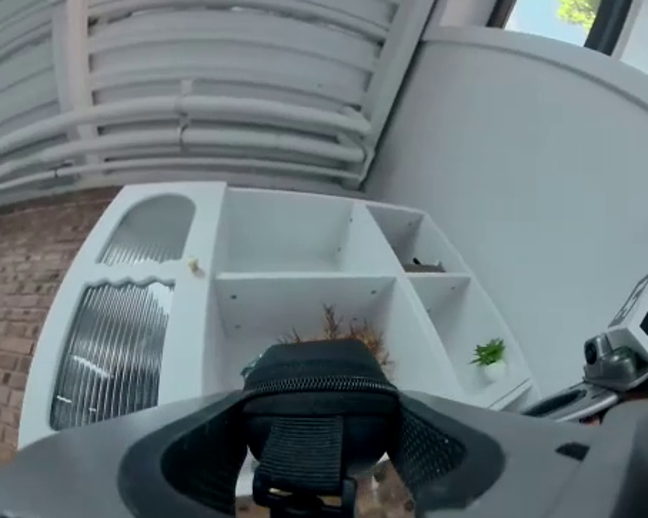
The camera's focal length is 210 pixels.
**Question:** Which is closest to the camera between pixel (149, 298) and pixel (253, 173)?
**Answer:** Pixel (149, 298)

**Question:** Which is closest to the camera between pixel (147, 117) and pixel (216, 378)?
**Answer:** Pixel (216, 378)

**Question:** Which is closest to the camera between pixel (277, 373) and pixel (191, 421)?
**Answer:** Pixel (191, 421)

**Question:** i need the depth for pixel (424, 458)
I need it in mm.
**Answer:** Approx. 59 mm

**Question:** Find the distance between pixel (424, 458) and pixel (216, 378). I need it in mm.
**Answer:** Approx. 336 mm

